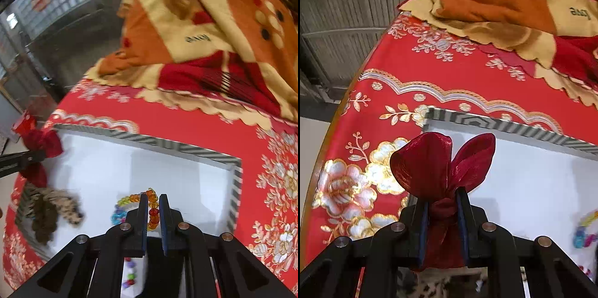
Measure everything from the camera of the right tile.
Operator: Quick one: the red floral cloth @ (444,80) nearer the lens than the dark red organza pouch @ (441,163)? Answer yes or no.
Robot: no
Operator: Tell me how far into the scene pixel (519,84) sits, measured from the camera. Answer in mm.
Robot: 226 mm
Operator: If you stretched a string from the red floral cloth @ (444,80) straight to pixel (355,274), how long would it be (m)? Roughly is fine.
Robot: 0.21 m
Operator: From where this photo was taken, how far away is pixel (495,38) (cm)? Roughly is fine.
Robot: 24 cm
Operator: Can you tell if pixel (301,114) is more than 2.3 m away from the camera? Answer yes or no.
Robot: no
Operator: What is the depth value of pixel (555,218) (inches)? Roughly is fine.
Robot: 7 in
